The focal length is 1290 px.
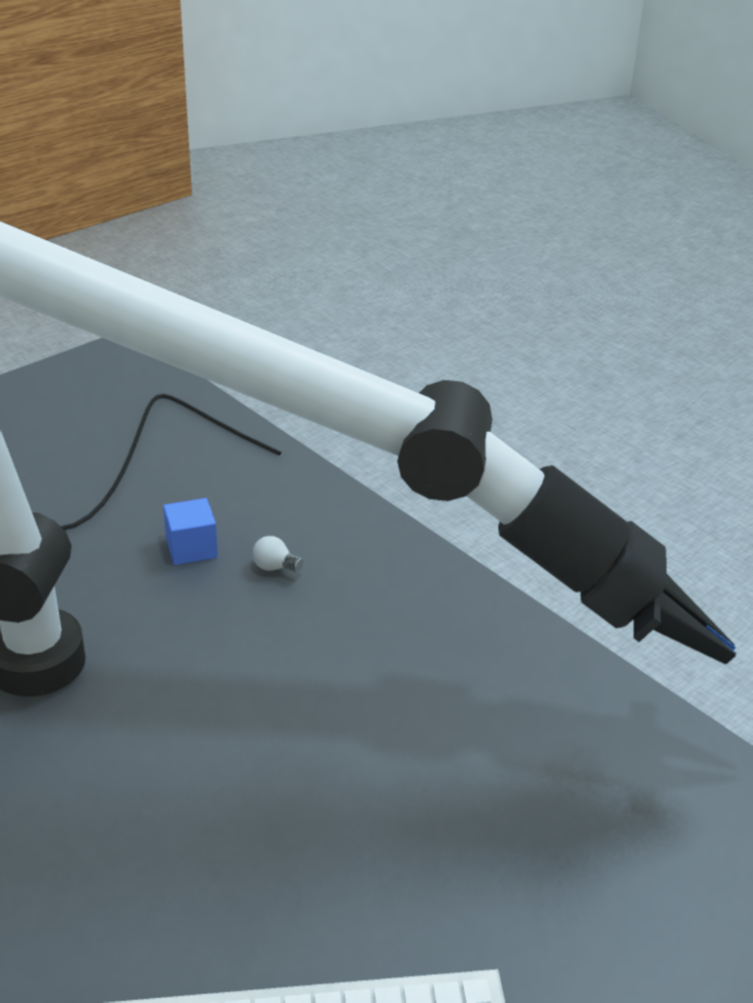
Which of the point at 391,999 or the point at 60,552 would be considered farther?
the point at 60,552

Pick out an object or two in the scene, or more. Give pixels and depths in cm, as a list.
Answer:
- block (190, 531): 116.5 cm

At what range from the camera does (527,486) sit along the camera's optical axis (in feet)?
2.940

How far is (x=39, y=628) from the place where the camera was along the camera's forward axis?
3.353 feet

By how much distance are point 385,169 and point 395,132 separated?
32.2cm

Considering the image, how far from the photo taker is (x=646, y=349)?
315.9 centimetres

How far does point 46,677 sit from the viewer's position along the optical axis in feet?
3.383

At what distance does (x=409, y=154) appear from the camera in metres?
4.130

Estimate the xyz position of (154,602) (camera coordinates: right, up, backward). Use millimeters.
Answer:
(-196, -90, -1140)

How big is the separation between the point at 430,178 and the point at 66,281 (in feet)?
10.726

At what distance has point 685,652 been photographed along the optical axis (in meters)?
2.287

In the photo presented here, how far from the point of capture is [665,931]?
883mm

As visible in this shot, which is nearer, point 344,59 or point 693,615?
point 693,615

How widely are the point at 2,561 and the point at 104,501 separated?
289 mm

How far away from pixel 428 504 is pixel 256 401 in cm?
53.5

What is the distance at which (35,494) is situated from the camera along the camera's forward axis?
4.149 ft

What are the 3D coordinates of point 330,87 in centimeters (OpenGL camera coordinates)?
(-14.8, 134.2, -417.9)

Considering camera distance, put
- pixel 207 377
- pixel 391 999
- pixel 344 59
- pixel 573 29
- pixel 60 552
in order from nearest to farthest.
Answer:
pixel 391 999
pixel 207 377
pixel 60 552
pixel 344 59
pixel 573 29
